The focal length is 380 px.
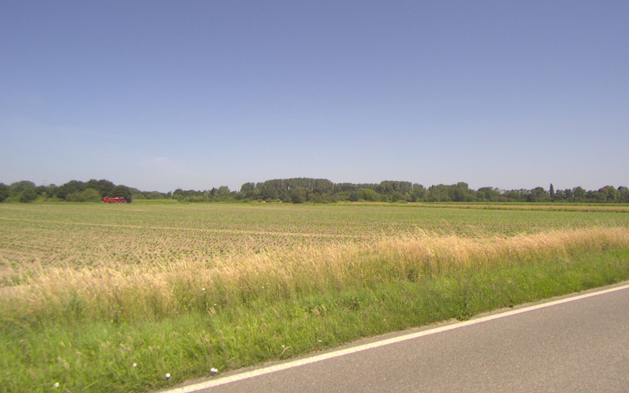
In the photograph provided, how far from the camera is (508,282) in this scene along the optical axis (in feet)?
21.0

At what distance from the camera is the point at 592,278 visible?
7311 mm

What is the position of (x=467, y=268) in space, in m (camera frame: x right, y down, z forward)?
(3.20, 1.45, 8.02)

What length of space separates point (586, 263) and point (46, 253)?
64.7ft

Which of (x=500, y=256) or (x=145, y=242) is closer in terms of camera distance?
(x=500, y=256)

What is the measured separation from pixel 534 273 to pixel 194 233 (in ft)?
85.4

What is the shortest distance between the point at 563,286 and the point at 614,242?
268 inches

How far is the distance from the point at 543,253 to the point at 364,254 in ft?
16.3

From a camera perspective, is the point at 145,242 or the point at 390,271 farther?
the point at 145,242

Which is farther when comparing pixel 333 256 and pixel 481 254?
pixel 481 254

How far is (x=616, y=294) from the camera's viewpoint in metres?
6.46

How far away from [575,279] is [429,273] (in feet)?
8.56

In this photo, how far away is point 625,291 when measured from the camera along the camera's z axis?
6.65m

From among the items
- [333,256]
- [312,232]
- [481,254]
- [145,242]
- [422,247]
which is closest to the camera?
[333,256]

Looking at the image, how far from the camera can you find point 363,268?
6.96 m

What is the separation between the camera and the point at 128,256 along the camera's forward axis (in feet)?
47.4

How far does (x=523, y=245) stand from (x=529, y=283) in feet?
11.7

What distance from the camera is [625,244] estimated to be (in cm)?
1085

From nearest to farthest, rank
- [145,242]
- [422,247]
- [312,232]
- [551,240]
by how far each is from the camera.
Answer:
[422,247] < [551,240] < [145,242] < [312,232]

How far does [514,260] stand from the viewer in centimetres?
891

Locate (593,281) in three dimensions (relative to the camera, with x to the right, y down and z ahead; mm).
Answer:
(5242, 1542, 7242)

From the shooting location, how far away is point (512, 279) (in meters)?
6.61

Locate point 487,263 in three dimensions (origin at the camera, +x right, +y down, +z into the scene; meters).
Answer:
(3.78, 1.41, 8.40)
